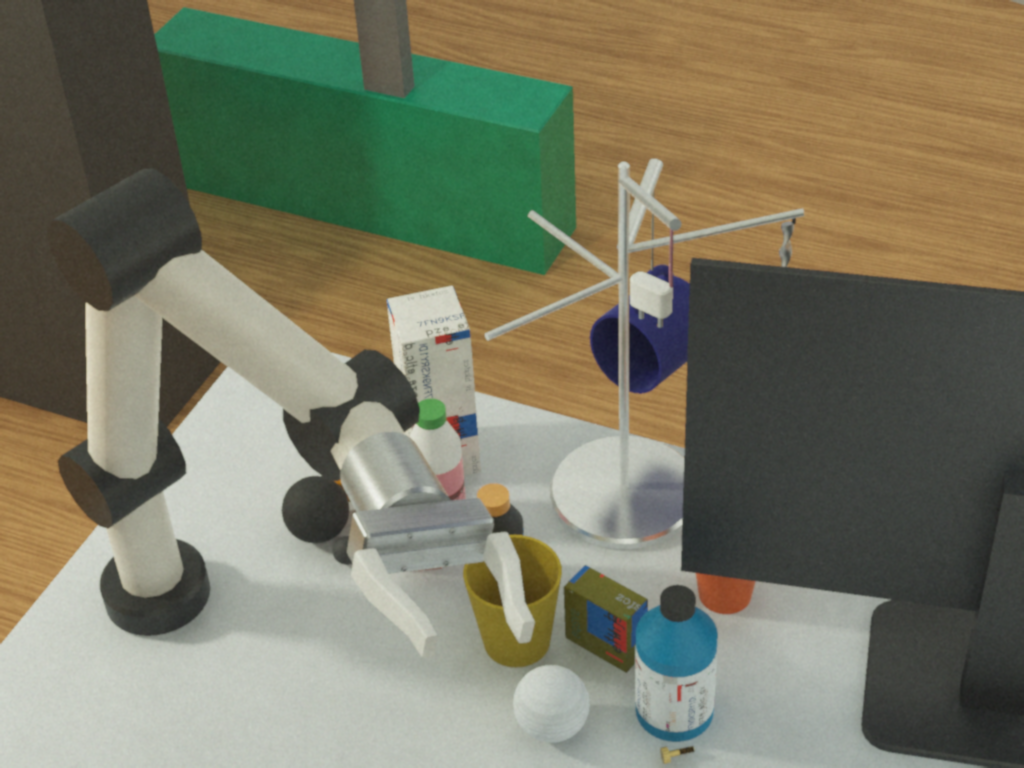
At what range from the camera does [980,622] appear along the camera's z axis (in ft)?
4.814

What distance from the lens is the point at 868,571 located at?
1494 millimetres

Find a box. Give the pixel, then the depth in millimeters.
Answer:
[438,360], 1684 millimeters

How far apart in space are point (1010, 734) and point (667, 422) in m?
1.703

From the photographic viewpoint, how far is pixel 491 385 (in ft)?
10.813

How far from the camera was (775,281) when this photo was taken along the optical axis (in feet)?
4.285

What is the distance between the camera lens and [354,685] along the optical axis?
1.605 m

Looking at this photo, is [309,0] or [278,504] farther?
[309,0]

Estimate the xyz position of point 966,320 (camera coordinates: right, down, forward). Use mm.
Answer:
(334, -47, 1292)

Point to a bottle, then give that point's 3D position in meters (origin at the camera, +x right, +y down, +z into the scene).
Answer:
(675, 667), at (0.137, 0.238, 1.473)

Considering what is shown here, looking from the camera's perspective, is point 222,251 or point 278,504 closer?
point 278,504

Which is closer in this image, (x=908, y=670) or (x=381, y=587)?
(x=381, y=587)

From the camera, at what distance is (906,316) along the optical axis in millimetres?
1301

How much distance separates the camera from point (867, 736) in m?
1.529

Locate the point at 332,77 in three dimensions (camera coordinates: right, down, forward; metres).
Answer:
(-0.354, -0.604, 3.457)

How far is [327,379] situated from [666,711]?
0.418 meters

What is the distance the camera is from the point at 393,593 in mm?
1249

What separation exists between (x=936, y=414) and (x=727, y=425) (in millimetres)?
165

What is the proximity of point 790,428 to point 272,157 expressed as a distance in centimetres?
239.1
